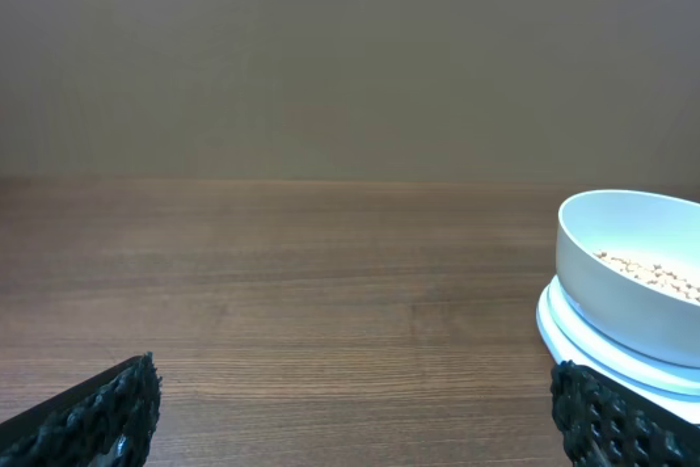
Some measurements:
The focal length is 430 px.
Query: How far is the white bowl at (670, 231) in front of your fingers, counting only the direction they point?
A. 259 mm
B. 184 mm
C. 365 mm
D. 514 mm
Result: A
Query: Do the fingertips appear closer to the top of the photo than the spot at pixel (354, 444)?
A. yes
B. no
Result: A
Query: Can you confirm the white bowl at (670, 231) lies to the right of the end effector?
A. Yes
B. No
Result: A
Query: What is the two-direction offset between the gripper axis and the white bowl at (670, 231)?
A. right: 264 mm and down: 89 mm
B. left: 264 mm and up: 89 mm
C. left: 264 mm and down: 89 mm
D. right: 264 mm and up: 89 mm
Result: A
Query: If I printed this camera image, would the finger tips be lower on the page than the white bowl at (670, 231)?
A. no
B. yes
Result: B
